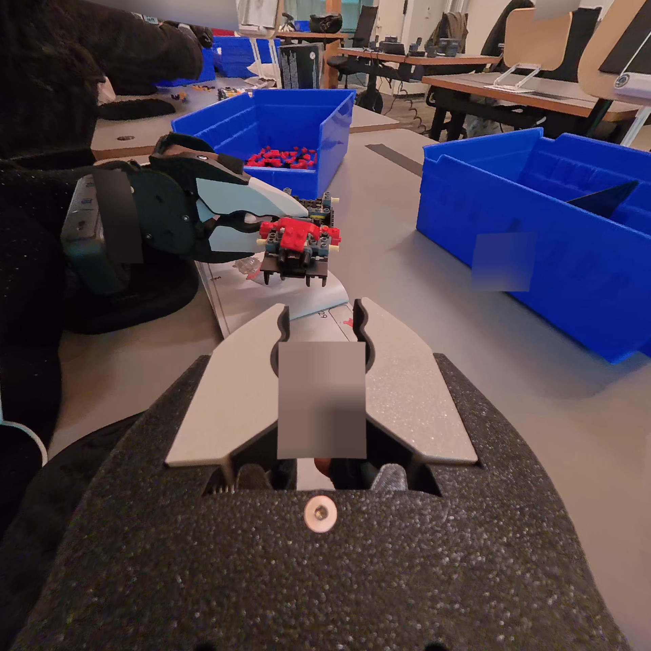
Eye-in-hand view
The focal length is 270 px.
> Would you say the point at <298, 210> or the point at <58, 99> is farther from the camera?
the point at <58, 99>
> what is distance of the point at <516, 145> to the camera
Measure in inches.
15.0 in
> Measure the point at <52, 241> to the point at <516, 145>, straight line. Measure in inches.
21.8 in
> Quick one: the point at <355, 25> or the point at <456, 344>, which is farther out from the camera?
the point at <355, 25>
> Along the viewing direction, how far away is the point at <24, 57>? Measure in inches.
9.8 in
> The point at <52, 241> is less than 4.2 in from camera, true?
no
